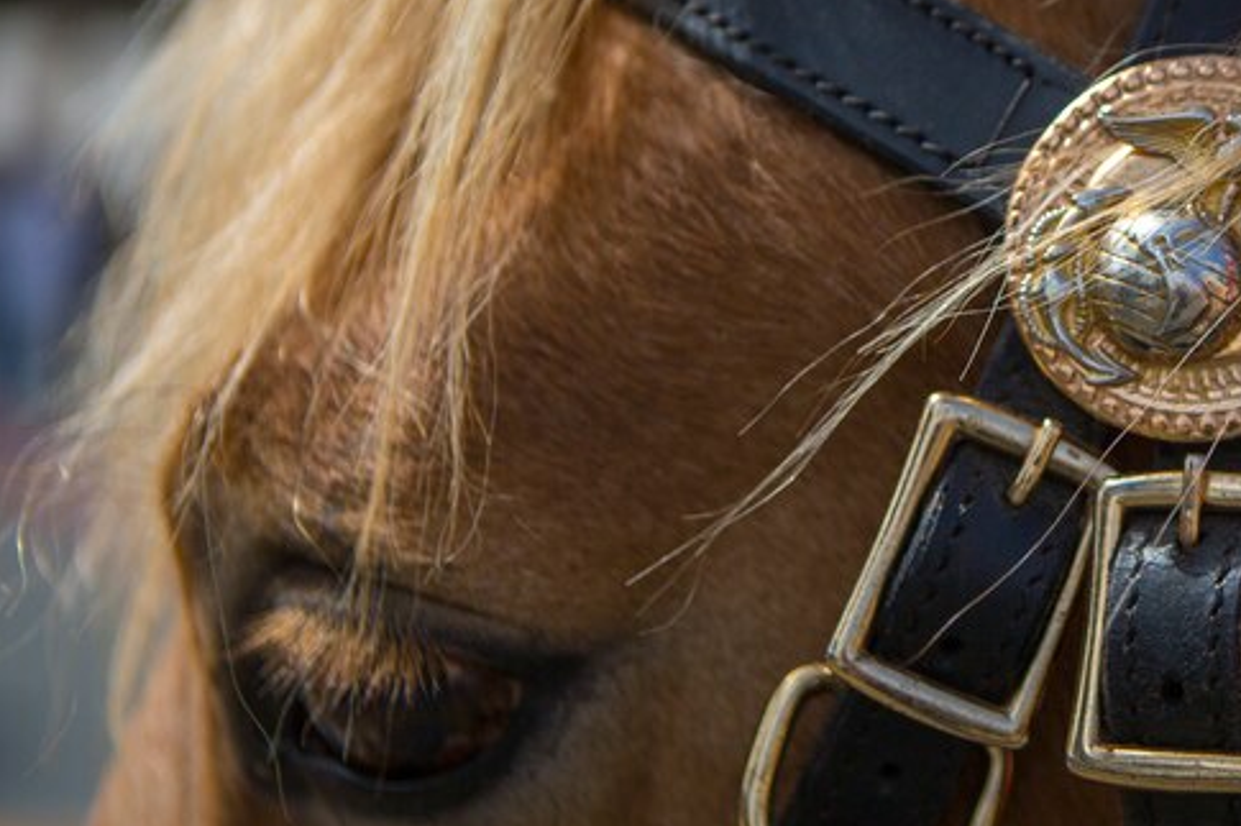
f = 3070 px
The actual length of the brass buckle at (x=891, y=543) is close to 1.7 inches.
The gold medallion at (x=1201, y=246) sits 16.1 inches from the camera.
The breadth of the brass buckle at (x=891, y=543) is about 1.1 inches.
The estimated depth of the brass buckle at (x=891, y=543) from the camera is 16.2 inches.
